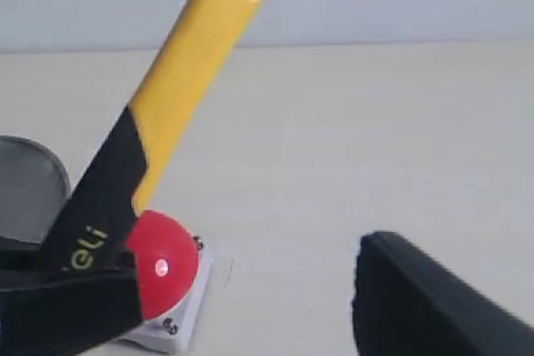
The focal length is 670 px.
Can you see the red button? Reply YES or NO. YES
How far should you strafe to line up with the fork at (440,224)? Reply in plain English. I can't spot any fork.
